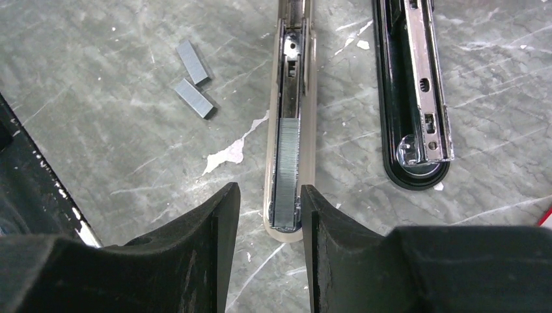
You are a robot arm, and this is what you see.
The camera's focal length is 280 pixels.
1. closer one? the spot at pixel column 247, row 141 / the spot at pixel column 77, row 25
The spot at pixel column 247, row 141
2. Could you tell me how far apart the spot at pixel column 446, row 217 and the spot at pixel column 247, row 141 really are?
14.8 centimetres
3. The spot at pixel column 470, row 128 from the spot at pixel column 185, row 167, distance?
20.7 centimetres
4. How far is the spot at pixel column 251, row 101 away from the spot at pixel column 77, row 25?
17.5 centimetres
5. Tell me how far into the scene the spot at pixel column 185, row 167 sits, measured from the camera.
21.9 centimetres
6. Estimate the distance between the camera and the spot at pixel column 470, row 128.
19.0 centimetres
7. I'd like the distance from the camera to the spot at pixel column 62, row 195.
23.4 centimetres
